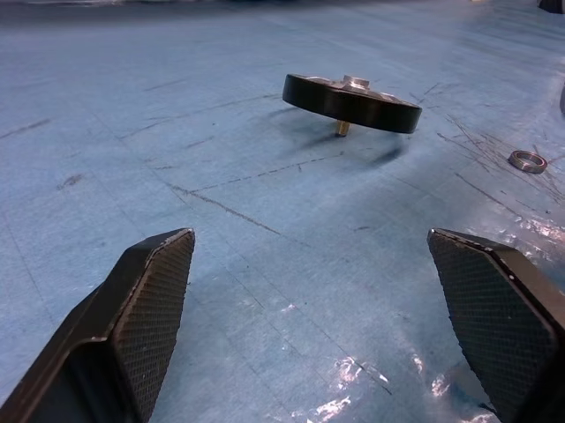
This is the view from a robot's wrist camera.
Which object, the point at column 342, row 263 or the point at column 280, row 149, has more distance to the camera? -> Comparing the point at column 342, row 263 with the point at column 280, row 149, the object at greater depth is the point at column 280, row 149.
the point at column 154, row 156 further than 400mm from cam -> No.
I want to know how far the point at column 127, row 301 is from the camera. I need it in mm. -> The range from the camera to the point at column 127, row 301 is 65mm.
